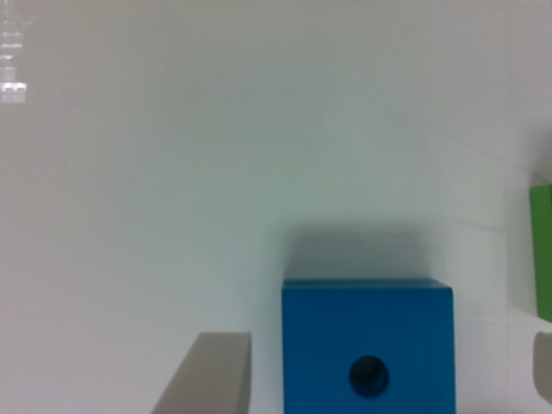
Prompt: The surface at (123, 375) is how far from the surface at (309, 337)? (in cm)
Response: Approx. 9.1 cm.

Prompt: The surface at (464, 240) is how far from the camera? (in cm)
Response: Approx. 24.1 cm.

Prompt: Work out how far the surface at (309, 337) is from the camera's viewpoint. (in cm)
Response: Approx. 21.6 cm.

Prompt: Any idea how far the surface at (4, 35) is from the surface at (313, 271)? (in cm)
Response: Approx. 17.8 cm.

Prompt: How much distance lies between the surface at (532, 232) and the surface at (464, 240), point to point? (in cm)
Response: Approx. 3.0 cm.

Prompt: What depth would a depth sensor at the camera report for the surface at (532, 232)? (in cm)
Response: Approx. 24.0 cm.

